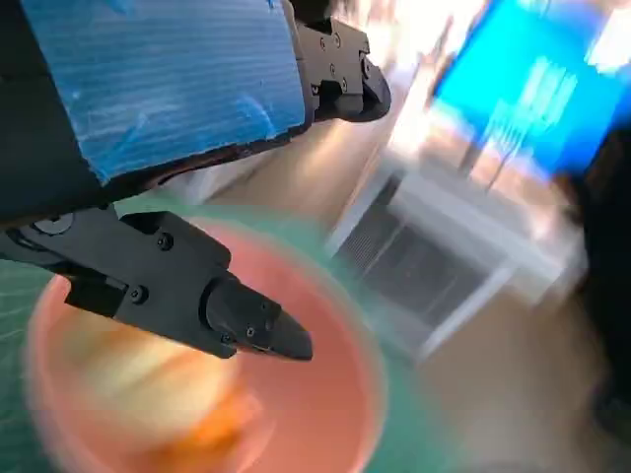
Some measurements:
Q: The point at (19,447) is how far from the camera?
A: 8.6 in
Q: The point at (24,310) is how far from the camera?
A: 11.0 in
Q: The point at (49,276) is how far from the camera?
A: 12.2 in
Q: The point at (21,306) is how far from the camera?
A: 11.0 in
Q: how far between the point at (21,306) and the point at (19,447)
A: 4.1 in
